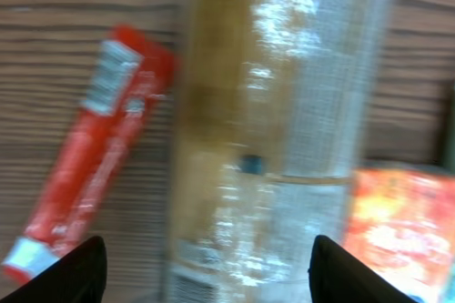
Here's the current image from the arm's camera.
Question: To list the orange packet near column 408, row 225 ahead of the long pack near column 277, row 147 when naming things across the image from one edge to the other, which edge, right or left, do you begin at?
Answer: right

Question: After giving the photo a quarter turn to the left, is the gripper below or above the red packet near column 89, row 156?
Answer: above

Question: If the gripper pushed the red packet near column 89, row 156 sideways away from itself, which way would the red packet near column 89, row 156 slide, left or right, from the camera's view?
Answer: left

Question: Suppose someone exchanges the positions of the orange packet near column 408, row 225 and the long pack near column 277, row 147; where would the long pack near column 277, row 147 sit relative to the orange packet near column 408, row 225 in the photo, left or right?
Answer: right

